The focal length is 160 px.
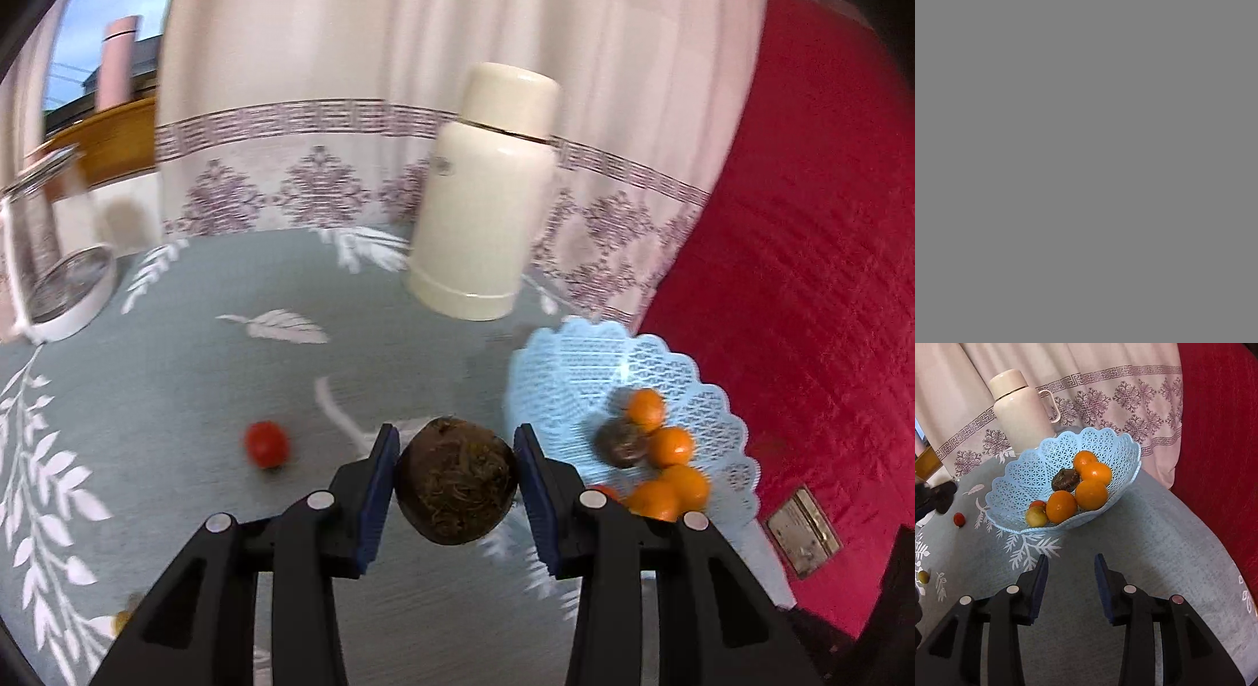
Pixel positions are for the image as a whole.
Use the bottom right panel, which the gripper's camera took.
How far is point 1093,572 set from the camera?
0.142m

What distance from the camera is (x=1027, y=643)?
10.2 cm

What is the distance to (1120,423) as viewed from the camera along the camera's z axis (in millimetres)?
654

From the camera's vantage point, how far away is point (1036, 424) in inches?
12.64

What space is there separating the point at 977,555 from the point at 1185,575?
0.855 feet

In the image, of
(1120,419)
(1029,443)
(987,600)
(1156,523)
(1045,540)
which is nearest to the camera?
(987,600)

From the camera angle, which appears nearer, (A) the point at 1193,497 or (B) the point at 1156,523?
(B) the point at 1156,523

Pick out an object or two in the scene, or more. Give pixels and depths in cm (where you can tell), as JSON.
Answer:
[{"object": "small yellow-green fruit", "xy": [1036, 516], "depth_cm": 17.4}, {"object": "small red fruit", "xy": [958, 519], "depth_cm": 25.6}, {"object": "small green fruit", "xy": [923, 576]}]

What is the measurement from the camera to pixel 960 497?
36.5cm

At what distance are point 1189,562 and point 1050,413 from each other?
62.1cm

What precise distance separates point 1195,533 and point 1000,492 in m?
0.259

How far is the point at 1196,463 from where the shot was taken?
759 millimetres

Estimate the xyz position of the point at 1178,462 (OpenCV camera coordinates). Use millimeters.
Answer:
(604, -335, 898)

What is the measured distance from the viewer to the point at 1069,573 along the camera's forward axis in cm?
14.8

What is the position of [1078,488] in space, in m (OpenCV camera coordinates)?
(-0.008, -0.029, 0.181)

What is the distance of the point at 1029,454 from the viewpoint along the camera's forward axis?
0.876 feet

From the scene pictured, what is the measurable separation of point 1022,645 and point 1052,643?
0.102 feet

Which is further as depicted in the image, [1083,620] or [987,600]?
[1083,620]
